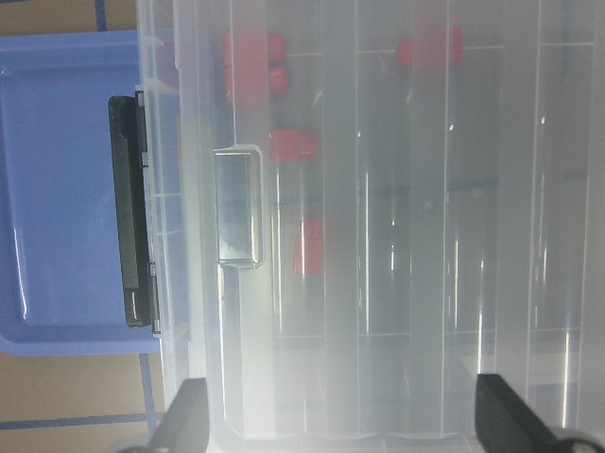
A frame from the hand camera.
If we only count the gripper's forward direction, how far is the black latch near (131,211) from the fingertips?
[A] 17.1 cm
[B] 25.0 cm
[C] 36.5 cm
A
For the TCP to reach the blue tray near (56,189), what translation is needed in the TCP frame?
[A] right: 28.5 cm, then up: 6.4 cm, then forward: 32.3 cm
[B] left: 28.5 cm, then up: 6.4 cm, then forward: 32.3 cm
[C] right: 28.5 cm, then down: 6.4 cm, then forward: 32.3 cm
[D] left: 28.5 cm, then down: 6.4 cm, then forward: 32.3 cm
B
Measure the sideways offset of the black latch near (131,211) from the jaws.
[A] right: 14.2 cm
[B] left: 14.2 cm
B
